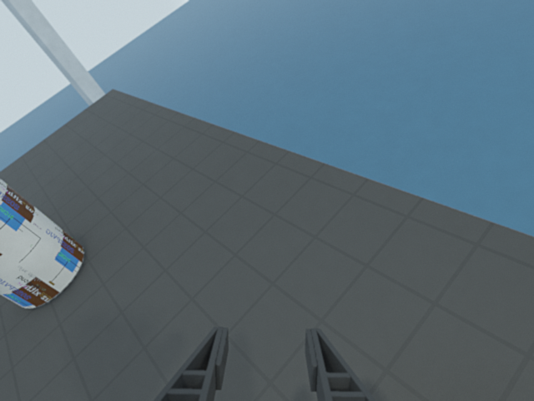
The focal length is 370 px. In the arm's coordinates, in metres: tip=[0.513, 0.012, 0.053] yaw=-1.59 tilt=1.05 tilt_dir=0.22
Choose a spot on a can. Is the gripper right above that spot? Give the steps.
Can: pixel (33, 253)
Spot straight below the gripper: (322, 400)
Gap right in the image ~ -0.228 m
Gap up in the image ~ 0.124 m
Image right, in the arm's axes = (cos(yaw), sin(yaw)) = (cos(-1.59), sin(-1.59)) = (-0.019, -1.000)
Image up, in the arm's axes = (-sin(yaw), cos(yaw)) = (1.000, -0.019)
Move = gap right * image right + gap up * image up = -0.228 * (-0.019, -1.000) + 0.124 * (1.000, -0.019) = (0.128, 0.226) m
Target = tip + move = (0.513, 0.012) + (0.128, 0.226) = (0.641, 0.238) m
Length of the move = sqrt(0.128**2 + 0.226**2) = 0.260 m
Lined up (within 0.02 m)? 0.260 >= 0.02, so no
